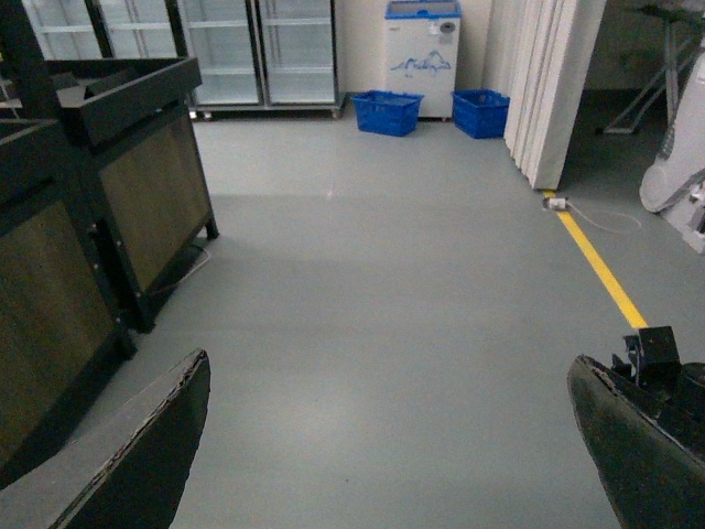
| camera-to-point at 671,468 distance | 0.07m |
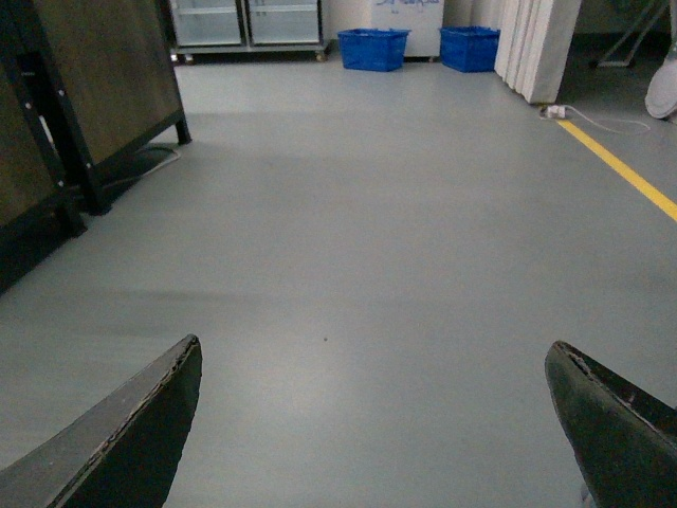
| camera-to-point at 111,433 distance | 0.07m |
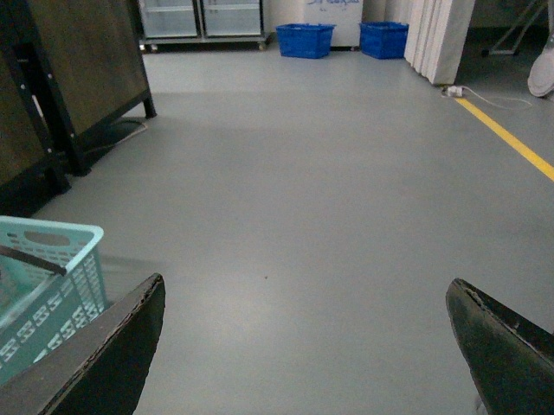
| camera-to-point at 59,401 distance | 0.06m |
